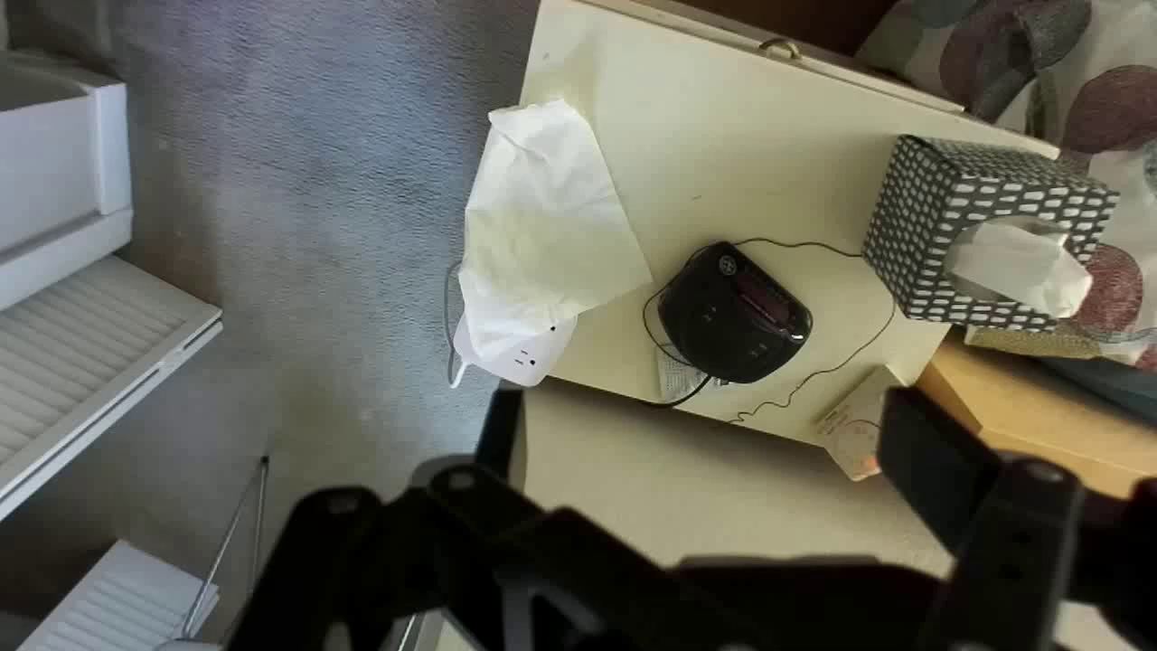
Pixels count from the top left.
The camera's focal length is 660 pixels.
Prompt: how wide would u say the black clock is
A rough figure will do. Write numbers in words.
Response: thirteen centimetres

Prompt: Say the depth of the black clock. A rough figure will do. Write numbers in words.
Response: fifty-eight centimetres

